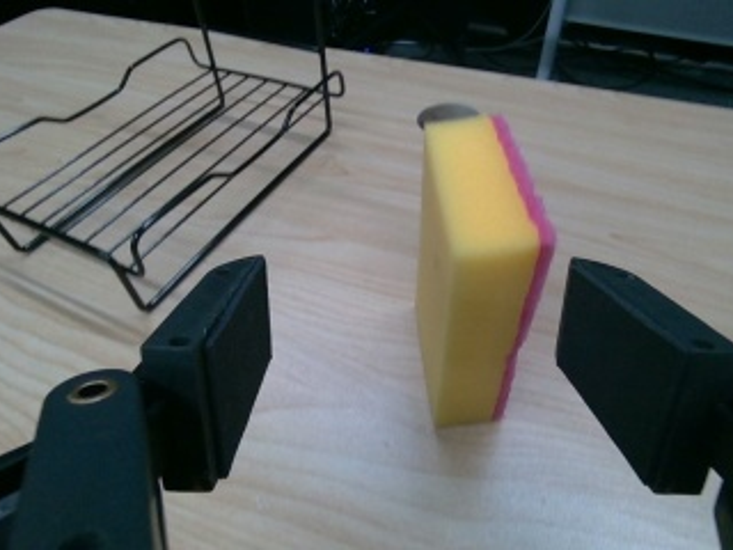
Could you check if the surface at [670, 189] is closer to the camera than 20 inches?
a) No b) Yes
b)
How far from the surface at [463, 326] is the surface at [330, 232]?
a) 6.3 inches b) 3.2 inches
a)
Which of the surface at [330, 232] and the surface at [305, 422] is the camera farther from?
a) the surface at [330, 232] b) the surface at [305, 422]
a)
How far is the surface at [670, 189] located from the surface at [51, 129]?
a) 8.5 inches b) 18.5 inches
b)
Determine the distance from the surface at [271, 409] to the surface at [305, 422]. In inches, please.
0.7 inches.
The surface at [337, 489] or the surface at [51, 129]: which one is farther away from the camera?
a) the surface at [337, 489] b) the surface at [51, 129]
b)
